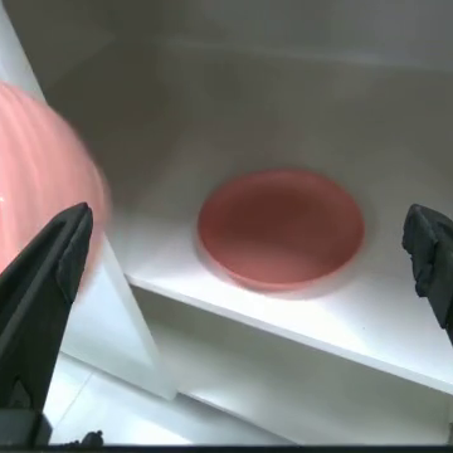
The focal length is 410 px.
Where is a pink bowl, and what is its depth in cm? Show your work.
Location: (281, 220)
Endpoints: (198, 230), (363, 230)
Apparent size = 363 - 198 = 165 px
True size ~ 15.6 cm
Distance = focal length * true size / apparent size = 410 * 15.6 / 165 = 38.8 cm
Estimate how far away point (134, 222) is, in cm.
45.1
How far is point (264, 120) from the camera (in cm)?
53.9
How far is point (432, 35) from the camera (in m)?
0.565
